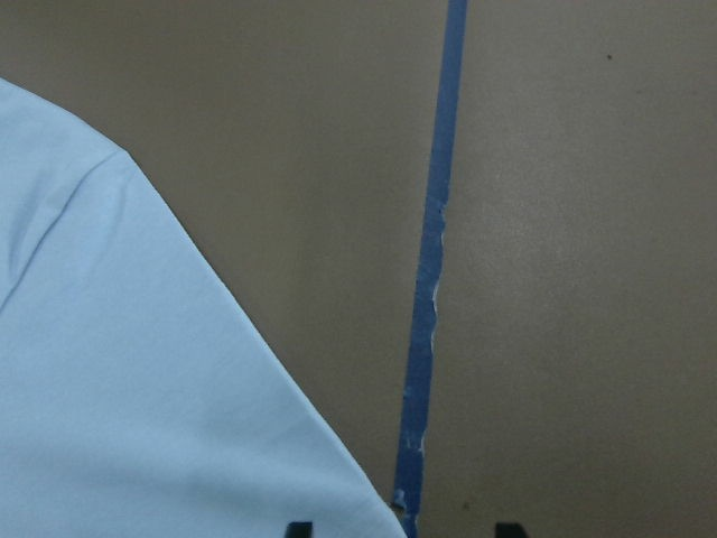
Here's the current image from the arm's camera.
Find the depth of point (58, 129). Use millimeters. 281 millimeters or so.
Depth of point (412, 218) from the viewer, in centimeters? It's roughly 23.3 centimeters from the lens.
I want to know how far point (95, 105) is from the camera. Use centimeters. It's roughly 28.7 centimeters from the lens.
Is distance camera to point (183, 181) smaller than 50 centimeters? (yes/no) yes
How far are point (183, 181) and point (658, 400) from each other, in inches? Just about 9.0 inches.
